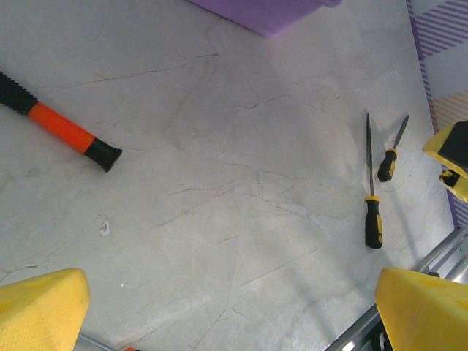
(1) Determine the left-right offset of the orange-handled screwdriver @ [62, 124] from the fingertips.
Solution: left 89 mm
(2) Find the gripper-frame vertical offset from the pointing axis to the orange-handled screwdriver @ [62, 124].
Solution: up 31 mm
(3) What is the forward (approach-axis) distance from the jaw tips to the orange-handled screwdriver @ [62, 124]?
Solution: 80 mm
